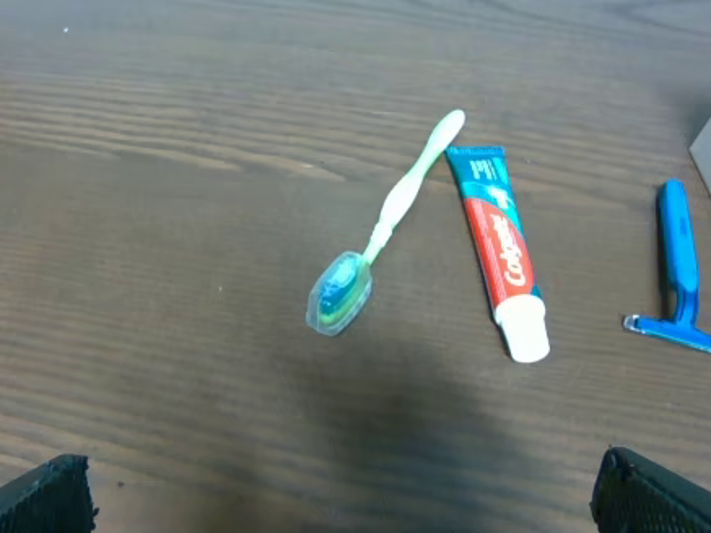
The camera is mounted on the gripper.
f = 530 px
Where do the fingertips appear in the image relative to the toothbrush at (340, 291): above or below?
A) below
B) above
A
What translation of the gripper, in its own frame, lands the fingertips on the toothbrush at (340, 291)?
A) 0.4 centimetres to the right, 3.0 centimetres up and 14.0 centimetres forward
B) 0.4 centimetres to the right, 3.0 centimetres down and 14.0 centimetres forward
B
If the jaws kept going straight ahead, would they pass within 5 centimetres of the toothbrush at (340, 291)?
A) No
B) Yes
B
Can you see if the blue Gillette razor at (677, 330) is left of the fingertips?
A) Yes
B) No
B
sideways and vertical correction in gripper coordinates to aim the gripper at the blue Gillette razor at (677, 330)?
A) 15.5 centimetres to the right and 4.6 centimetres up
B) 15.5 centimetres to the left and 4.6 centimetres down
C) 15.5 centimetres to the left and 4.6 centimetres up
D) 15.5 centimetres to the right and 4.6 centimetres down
D
